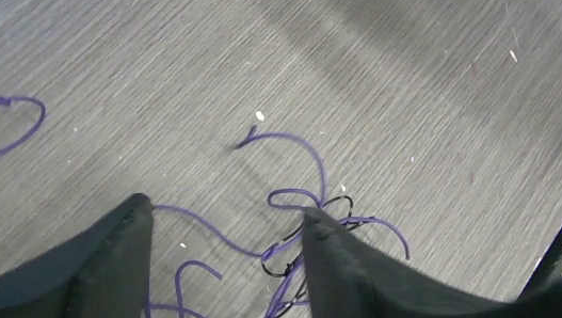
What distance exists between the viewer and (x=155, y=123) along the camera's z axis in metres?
0.232

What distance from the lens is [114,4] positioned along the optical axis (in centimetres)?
23.4

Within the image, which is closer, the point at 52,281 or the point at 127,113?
the point at 52,281

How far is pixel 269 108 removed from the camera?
25.5 cm

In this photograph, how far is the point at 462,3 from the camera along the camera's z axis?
315mm

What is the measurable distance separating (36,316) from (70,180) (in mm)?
168

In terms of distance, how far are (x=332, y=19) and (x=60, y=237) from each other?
193mm

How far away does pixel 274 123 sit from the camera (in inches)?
10.05

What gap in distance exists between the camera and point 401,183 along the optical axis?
0.277 meters

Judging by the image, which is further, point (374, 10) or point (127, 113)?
point (374, 10)

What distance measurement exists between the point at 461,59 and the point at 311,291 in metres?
0.229

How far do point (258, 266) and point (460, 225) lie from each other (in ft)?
0.421

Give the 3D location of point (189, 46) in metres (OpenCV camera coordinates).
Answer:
(-0.050, -0.061, 0.245)

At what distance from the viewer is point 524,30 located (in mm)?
330

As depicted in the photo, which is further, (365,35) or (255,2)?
(365,35)

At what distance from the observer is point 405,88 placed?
0.289 meters

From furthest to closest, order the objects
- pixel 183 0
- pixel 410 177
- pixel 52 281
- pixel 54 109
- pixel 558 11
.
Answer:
pixel 558 11
pixel 410 177
pixel 183 0
pixel 54 109
pixel 52 281

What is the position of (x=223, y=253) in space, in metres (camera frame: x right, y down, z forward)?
(-0.030, 0.048, 0.234)

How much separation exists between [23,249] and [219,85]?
126 mm

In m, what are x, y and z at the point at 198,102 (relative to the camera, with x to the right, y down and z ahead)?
(-0.044, -0.030, 0.242)

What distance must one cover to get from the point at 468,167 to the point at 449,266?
62 mm

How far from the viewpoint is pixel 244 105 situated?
25.1cm

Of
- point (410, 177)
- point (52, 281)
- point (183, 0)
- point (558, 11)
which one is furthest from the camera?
point (558, 11)
